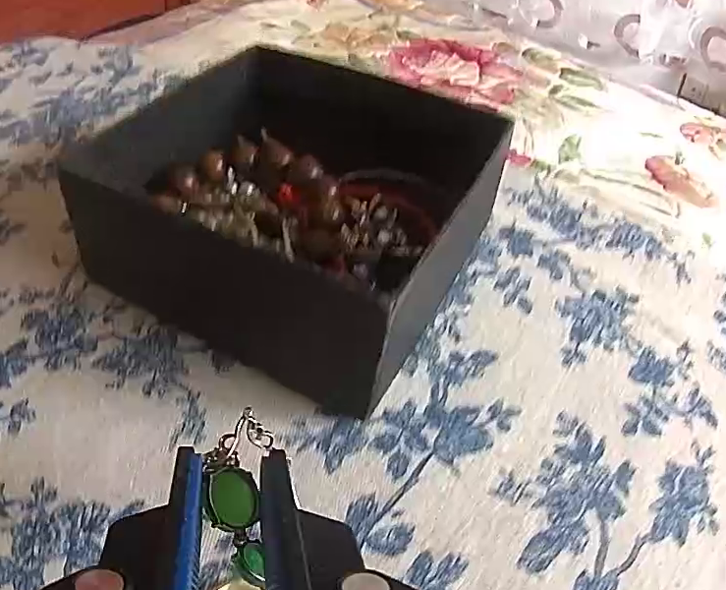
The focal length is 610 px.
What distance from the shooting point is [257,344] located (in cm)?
19.3

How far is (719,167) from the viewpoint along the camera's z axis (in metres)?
0.98

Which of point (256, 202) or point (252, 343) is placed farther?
point (256, 202)

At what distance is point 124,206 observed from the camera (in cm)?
18.1

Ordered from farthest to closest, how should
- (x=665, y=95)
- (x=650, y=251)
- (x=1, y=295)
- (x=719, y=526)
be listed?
(x=665, y=95)
(x=650, y=251)
(x=1, y=295)
(x=719, y=526)

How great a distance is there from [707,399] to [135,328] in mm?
231

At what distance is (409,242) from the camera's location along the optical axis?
23.4cm

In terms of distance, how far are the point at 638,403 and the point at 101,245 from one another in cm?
21.0

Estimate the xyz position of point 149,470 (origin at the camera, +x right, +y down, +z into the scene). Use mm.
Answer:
(-64, 54, 172)

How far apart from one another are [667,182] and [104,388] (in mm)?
965

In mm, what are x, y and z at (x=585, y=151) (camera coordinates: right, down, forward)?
(378, -235, 947)

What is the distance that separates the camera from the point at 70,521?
0.15 meters

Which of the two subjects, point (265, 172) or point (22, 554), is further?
point (265, 172)

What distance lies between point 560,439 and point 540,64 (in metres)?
1.14

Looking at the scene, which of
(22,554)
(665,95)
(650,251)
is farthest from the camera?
(665,95)

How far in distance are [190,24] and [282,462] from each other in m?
1.10

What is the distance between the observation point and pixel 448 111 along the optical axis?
0.812 ft

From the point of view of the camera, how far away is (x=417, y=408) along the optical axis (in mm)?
202

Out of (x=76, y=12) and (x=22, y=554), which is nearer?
(x=22, y=554)

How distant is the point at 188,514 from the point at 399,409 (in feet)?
0.38

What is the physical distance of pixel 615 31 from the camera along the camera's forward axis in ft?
5.73

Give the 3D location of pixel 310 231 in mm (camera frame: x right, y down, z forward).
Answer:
(-19, -23, 218)

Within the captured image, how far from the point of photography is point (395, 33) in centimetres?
119.3
